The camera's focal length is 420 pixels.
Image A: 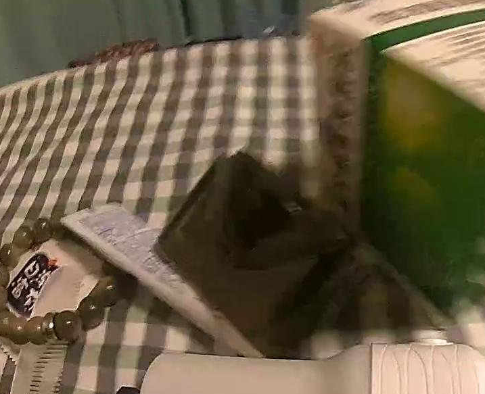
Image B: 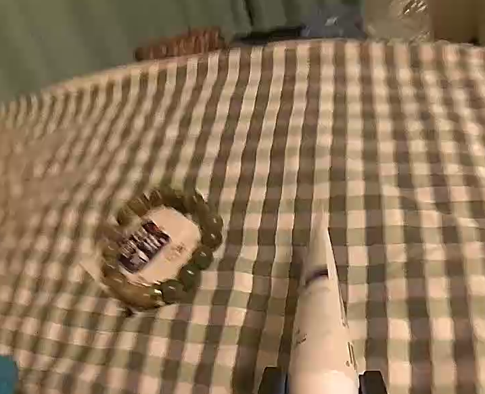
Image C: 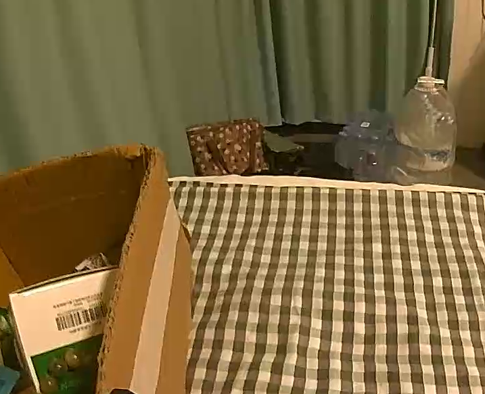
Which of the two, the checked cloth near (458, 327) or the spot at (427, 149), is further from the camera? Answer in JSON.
{"answer": "spot at (427, 149)"}
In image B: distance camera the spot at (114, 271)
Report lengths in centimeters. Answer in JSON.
{"answer_cm": 22.1}
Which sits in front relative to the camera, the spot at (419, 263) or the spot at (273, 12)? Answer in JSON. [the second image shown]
{"answer": "spot at (419, 263)"}
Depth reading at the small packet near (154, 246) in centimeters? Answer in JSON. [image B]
{"answer_cm": 22.3}
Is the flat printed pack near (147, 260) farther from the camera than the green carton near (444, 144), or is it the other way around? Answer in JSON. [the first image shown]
{"answer": "flat printed pack"}
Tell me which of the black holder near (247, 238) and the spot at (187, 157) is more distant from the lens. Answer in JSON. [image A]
{"answer": "spot at (187, 157)"}
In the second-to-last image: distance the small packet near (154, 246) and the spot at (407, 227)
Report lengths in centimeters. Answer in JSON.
{"answer_cm": 13.1}
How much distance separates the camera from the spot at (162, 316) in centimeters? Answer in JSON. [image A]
{"answer_cm": 15.2}
